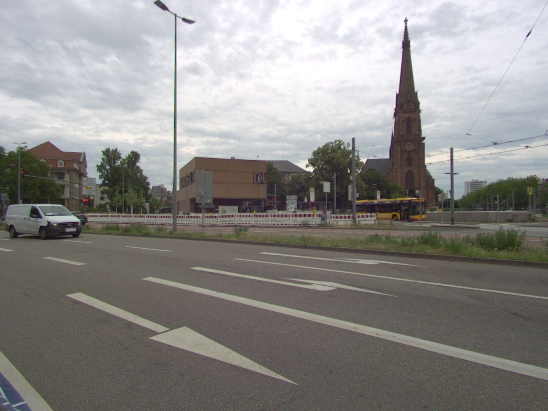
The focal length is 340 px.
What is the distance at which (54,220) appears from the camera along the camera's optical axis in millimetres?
18156

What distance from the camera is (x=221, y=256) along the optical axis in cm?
1046

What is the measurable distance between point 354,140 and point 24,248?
2321cm

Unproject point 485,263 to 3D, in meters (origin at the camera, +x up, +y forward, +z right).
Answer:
(-1.36, 8.41, 5.08)

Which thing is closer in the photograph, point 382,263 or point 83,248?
point 382,263

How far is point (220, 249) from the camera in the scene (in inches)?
474

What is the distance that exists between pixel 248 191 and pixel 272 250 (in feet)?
102

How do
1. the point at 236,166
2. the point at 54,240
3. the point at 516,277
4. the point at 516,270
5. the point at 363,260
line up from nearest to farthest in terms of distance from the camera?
1. the point at 516,277
2. the point at 516,270
3. the point at 363,260
4. the point at 54,240
5. the point at 236,166

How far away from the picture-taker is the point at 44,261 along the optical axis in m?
10.1

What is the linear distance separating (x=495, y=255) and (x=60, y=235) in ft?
64.2

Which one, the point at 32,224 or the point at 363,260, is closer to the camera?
the point at 363,260

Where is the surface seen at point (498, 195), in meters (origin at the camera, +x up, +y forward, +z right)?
(1.10, 38.95, 24.93)

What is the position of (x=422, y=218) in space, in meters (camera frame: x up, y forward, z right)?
(-1.51, 41.40, 17.62)

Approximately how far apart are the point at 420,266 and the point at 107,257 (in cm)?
928

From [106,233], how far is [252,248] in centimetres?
1288

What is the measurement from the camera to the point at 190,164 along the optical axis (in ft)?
140

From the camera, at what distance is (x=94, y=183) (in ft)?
154

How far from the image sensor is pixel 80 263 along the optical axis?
949cm

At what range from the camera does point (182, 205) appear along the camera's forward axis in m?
48.4

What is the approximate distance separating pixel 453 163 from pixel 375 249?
26.5 metres

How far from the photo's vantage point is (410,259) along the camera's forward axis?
30.2ft

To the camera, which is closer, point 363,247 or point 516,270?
point 516,270

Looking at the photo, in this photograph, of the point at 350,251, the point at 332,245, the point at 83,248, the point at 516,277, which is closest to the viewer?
the point at 516,277
